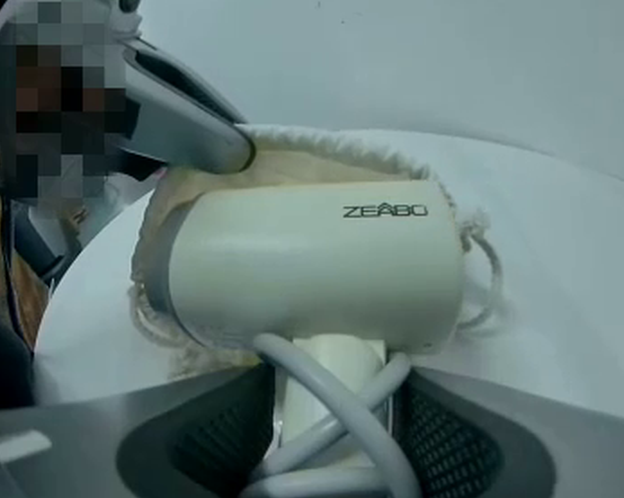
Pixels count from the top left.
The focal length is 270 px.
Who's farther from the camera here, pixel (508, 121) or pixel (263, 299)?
pixel (508, 121)
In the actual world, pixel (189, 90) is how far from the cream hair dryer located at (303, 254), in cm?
14.3
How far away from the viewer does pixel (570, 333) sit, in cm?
12.3
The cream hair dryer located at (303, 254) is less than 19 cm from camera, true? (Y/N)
Y
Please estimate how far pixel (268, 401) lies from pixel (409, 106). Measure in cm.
44.9
